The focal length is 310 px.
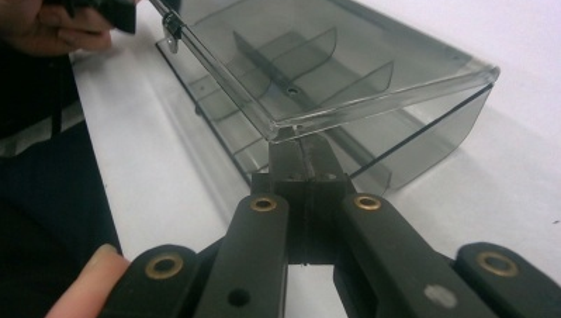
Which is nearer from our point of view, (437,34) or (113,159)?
(113,159)

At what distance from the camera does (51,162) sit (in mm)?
349

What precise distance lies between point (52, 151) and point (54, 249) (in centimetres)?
13.5

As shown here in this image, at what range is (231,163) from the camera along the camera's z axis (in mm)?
199

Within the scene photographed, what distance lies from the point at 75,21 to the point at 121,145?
0.125 m

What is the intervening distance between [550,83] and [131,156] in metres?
0.284

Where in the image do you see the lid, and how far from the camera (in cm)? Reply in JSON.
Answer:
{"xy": [342, 68], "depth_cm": 22.8}

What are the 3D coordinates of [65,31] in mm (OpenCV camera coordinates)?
(-199, -118, 276)

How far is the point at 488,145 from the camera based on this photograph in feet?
0.582

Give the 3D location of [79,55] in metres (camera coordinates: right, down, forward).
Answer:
(-0.222, -0.114, 0.330)

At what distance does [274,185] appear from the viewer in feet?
0.270

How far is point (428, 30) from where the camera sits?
0.824ft

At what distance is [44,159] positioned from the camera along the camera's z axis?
1.160ft

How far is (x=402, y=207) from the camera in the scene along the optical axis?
16.3cm

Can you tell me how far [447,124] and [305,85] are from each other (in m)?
0.107

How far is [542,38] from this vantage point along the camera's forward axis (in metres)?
0.223

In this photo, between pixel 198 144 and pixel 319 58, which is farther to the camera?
pixel 319 58
